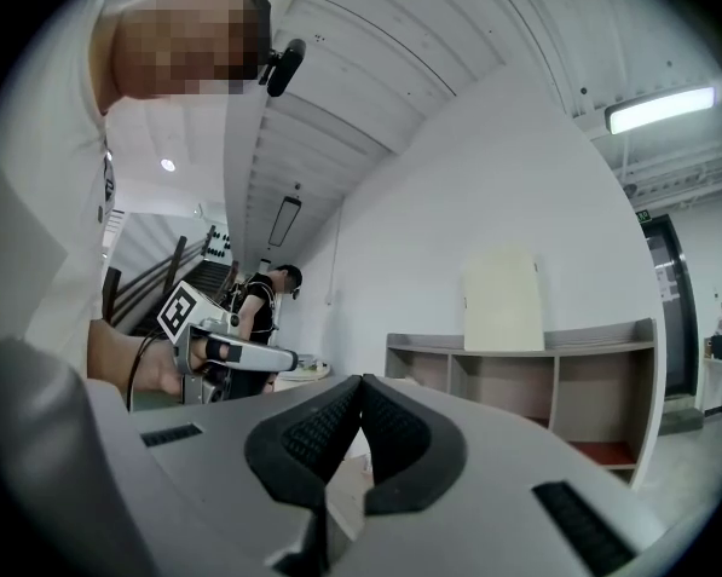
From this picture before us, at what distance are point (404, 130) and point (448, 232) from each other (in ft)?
3.594

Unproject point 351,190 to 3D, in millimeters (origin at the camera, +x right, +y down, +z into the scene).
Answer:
(-124, -1202, 2087)

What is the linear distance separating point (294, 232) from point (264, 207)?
2.250 ft

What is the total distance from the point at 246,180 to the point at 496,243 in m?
2.685

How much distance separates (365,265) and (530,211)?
3.443 feet

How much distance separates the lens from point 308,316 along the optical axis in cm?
215.9

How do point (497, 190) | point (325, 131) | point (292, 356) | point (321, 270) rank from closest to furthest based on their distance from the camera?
point (292, 356), point (497, 190), point (325, 131), point (321, 270)

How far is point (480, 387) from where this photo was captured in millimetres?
510

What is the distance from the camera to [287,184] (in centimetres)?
211.4

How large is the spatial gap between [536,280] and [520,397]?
1.173 feet

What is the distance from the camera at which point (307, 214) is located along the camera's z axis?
2622 millimetres

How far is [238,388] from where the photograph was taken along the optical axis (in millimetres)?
183

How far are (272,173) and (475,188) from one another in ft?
7.446

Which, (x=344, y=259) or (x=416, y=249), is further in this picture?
(x=344, y=259)

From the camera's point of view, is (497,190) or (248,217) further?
(248,217)

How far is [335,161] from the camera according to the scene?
1760 mm

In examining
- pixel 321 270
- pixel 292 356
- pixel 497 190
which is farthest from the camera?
pixel 321 270

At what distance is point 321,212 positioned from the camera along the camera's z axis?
2557 millimetres

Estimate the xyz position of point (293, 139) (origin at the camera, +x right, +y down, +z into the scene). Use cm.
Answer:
(-70.0, -152.0, 151.7)

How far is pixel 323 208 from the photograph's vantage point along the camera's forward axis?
2477mm

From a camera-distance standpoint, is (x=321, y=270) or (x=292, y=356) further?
(x=321, y=270)

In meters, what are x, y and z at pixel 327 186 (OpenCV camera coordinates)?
(-0.431, -1.278, 2.118)

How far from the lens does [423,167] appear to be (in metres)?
1.022
